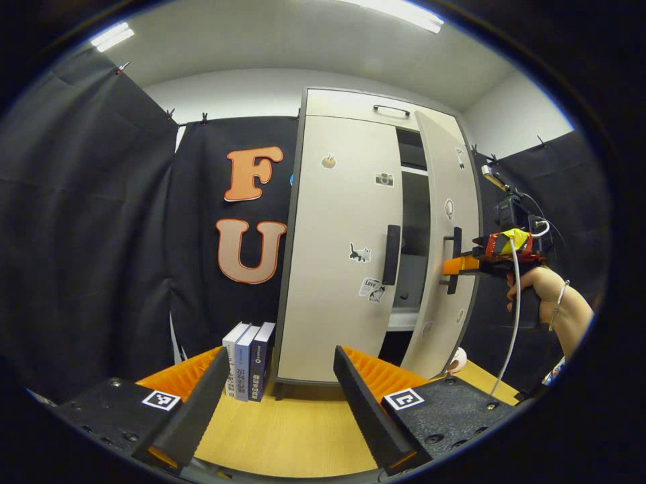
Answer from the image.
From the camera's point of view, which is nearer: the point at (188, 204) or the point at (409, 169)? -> The point at (409, 169)
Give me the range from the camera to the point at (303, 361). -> About 19.5 in
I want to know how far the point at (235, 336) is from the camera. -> About 20.3 in
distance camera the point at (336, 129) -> About 20.3 in
